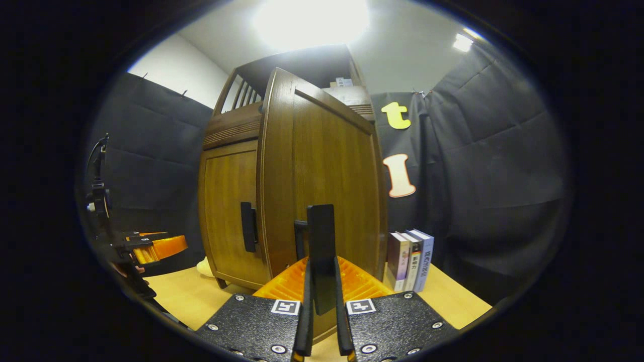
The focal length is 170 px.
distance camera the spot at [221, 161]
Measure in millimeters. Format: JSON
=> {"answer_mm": 398}
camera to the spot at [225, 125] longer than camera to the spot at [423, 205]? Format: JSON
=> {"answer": false}
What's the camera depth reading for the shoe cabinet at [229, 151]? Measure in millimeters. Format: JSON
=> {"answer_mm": 396}
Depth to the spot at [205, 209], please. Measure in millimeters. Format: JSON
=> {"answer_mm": 391}
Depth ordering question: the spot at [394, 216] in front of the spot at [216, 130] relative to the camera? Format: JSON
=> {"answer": false}
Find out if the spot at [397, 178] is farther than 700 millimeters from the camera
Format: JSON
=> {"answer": true}
